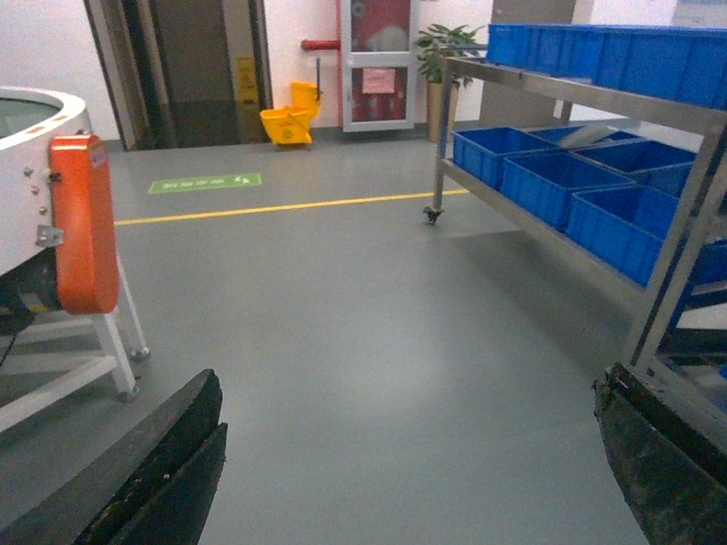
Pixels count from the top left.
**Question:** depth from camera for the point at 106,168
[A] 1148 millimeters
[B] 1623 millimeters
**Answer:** [A]

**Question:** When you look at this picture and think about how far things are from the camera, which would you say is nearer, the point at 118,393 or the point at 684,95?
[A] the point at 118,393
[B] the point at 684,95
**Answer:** [B]

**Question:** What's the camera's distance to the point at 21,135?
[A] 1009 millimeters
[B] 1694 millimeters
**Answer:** [A]

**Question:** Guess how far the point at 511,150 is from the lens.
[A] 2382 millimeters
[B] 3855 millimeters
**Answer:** [A]

